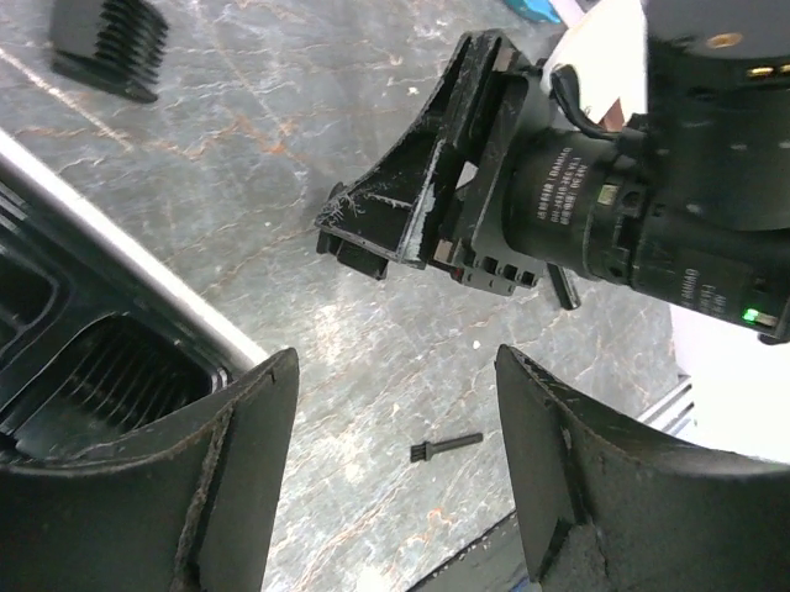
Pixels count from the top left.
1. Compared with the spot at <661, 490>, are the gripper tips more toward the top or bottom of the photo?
The gripper tips are closer to the top edge than the spot at <661, 490>.
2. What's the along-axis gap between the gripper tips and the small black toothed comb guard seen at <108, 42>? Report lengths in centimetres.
Approximately 14.4 centimetres.
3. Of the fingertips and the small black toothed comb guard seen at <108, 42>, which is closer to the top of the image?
The small black toothed comb guard seen at <108, 42> is nearer the top of the image than the fingertips.
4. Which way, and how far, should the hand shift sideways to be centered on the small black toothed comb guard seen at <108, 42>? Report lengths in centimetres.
Best guess: 13.0 centimetres to the left.
